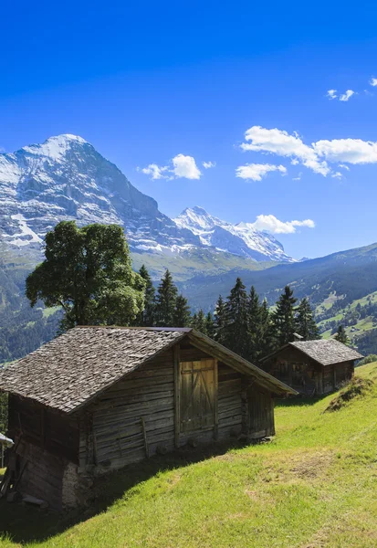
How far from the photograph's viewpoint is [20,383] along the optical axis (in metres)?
20.0

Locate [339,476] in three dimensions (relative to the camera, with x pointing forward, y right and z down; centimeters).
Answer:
(1369, 514, 690)

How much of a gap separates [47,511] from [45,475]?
1.73 metres

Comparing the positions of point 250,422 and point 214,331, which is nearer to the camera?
point 250,422

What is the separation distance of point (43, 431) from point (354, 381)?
2560cm

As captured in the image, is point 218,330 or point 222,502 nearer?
point 222,502

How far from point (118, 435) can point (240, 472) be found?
5344 mm

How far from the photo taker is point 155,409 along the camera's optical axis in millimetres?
18516

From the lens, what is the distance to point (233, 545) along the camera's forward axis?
10398 mm

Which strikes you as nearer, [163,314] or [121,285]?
[121,285]

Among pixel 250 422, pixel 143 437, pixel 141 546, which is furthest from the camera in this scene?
pixel 250 422

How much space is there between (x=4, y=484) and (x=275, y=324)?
51416 millimetres

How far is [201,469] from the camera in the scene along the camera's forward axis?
16.1 metres

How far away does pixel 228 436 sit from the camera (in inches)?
838

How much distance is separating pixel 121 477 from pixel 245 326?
157ft

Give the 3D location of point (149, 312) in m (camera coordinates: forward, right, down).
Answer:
(62.31, -6.10, 6.03)

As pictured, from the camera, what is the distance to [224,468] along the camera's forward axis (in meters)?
16.1

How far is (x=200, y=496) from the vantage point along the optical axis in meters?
13.5

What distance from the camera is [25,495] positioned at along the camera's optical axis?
63.3 feet

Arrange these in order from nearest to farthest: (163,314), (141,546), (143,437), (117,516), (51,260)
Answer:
1. (141,546)
2. (117,516)
3. (143,437)
4. (51,260)
5. (163,314)

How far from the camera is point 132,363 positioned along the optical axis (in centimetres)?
1689

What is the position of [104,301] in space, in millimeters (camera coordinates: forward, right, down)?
(32719, -6848, 2270)

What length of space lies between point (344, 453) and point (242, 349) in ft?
152
